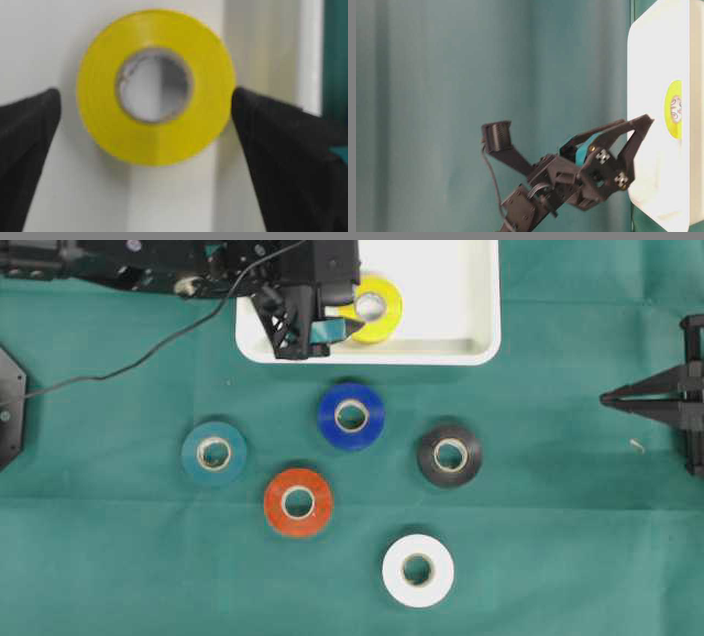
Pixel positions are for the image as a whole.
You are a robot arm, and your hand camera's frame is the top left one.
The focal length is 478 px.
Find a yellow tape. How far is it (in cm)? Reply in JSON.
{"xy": [154, 87], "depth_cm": 23.4}
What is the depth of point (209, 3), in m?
0.244
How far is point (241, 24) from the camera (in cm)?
23.8
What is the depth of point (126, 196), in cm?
23.3
